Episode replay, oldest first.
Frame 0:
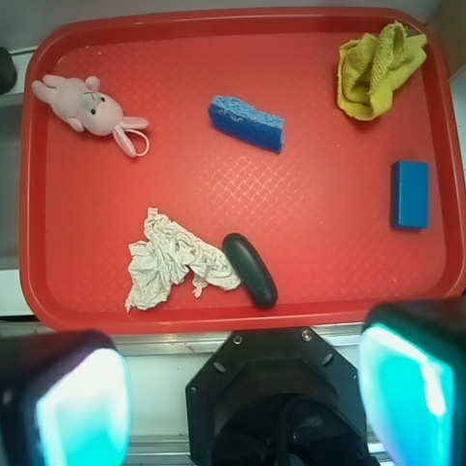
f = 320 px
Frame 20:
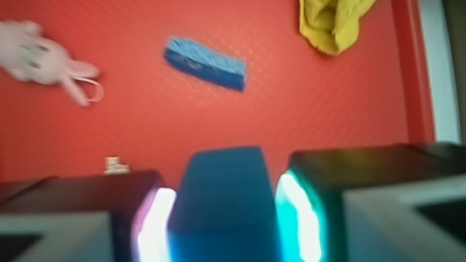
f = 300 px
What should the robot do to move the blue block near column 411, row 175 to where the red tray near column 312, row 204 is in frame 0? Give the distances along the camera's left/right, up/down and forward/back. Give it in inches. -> 4 left, 1 down, 0 forward
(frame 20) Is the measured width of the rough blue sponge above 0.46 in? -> yes
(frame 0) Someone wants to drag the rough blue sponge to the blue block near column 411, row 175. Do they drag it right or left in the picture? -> right
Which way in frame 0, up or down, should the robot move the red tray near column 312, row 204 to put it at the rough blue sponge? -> up
